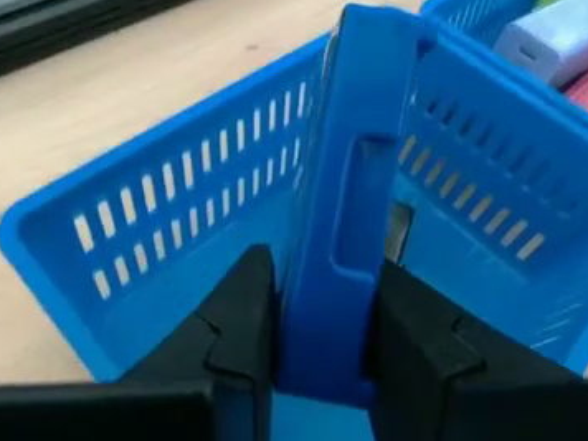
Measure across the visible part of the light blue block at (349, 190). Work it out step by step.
Real size ~ 6.2 cm
Endpoints: (316, 397), (379, 7)
Size in the image = sqrt((379 - 316)**2 + (397 - 7)**2) = 395 px
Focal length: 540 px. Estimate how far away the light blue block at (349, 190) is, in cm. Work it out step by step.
Distance = focal length * real size / size in the image = 540 * 6.2 / 395 = 8.5 cm
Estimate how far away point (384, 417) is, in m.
0.08
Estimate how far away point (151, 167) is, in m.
0.15
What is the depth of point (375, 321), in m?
0.08
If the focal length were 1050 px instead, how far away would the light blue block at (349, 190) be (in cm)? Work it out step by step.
Distance = focal length * real size / size in the image = 1050 * 6.2 / 395 = 16.5 cm
